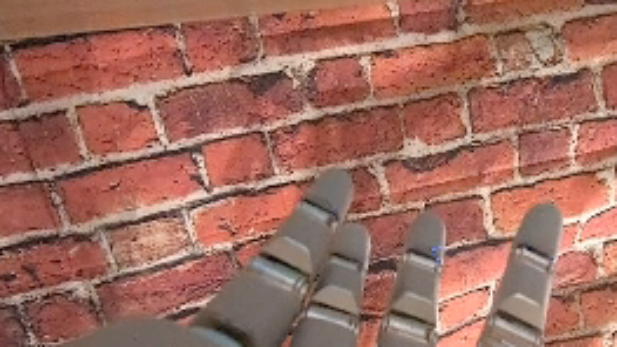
Taking depth into account, pixel (179, 273) and pixel (57, 162) are 18.8cm apart.
Measured from the camera, pixel (90, 212) is 77.7cm away.
From where the picture was taken, pixel (388, 181) is about 74.8cm away.
Pixel (179, 273) sits 78.6cm from the camera.
The camera is separated from pixel (468, 334) by 76.6cm.
From the lens, pixel (59, 270) is about 78.4cm away.
